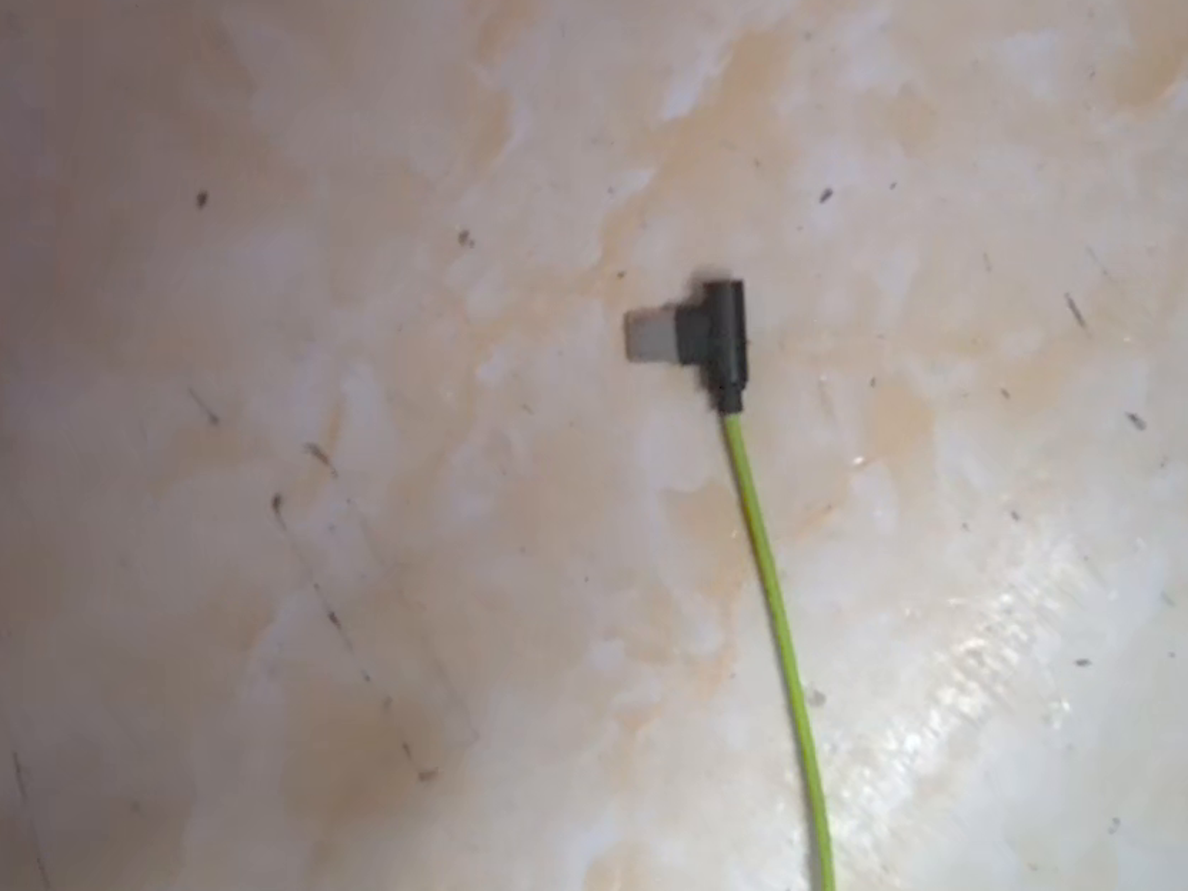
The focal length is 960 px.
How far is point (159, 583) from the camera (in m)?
0.166
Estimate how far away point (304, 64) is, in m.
0.166
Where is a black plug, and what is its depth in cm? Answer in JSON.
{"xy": [693, 334], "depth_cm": 17.0}
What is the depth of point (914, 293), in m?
0.173
